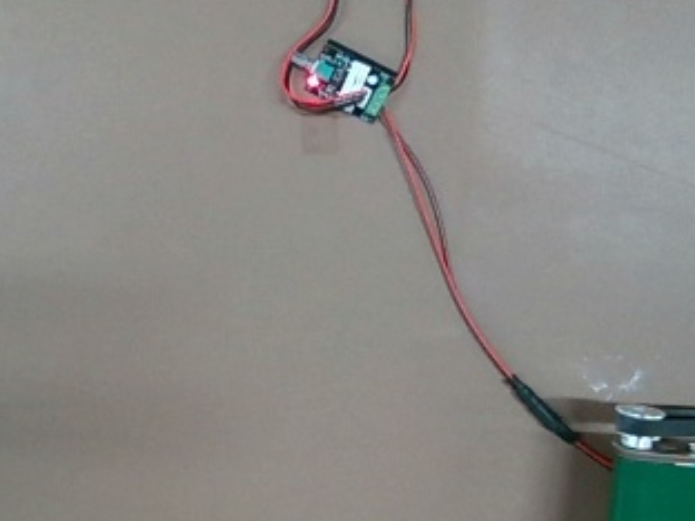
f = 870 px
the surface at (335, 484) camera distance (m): 0.57
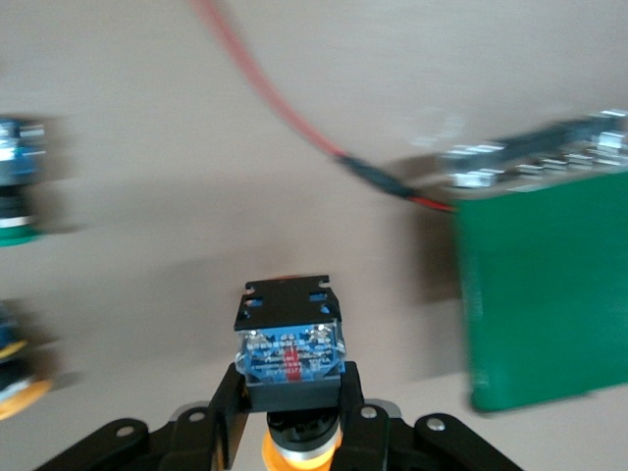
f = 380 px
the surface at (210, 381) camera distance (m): 0.31
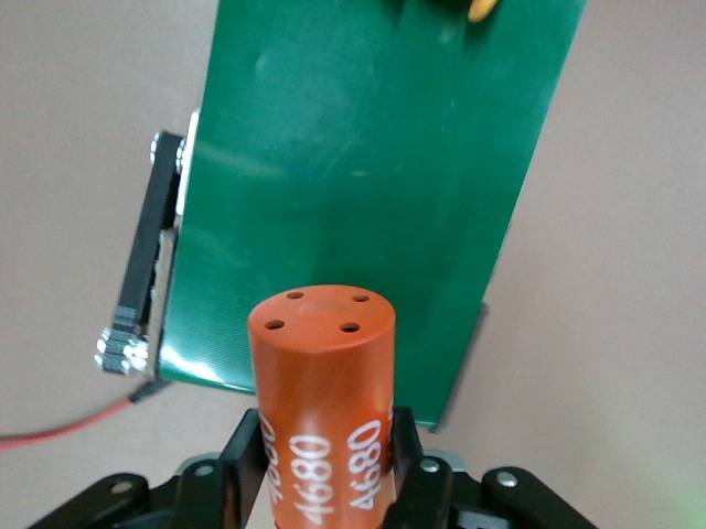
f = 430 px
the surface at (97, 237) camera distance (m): 0.26
